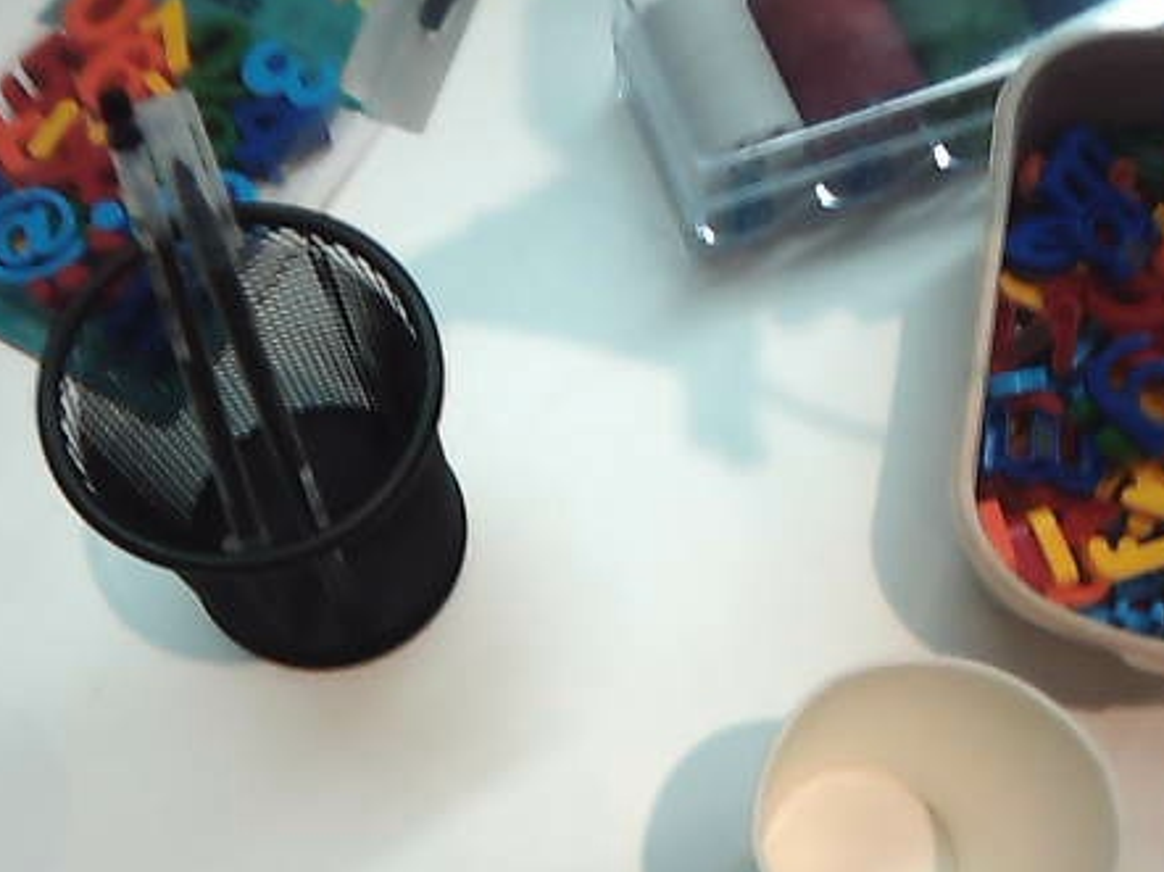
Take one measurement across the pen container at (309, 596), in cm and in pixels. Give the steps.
Real span ~ 12.5 cm
Edges: (99, 278), (459, 565)
Span in pixels = sqrt((459 - 99)**2 + (565 - 278)**2) = 460 px
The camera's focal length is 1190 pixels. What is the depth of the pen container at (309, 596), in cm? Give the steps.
Distance = focal length * real span / span in pixels = 1190 * 12.5 / 460 = 32.3 cm
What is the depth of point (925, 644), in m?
0.346
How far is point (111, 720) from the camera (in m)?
0.346
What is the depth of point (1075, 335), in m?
0.339
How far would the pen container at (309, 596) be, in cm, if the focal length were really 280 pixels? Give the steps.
Distance = focal length * real span / span in pixels = 280 * 12.5 / 460 = 7.6 cm
